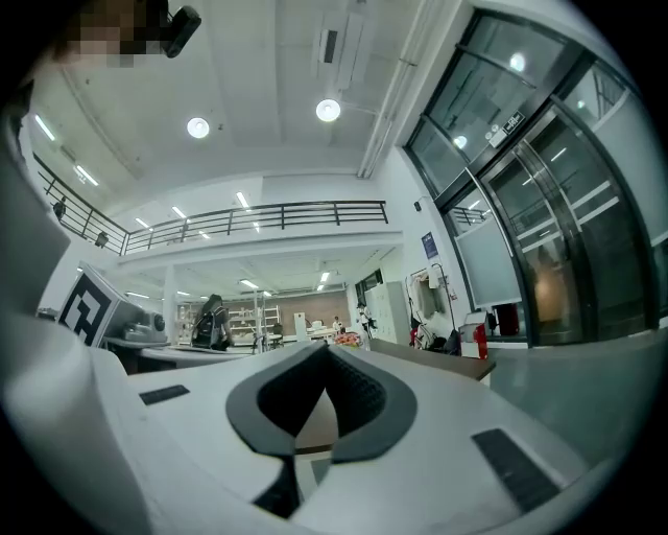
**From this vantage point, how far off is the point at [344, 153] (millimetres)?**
The depth is 3930 millimetres.

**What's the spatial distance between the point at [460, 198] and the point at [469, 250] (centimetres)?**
Straight line: 87.0 centimetres.

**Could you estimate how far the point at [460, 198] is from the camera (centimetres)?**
204.0 centimetres, roughly.

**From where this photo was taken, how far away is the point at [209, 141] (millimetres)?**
That's 2855 millimetres.

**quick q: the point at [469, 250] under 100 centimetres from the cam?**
No.

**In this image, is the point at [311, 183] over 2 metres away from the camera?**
Yes.

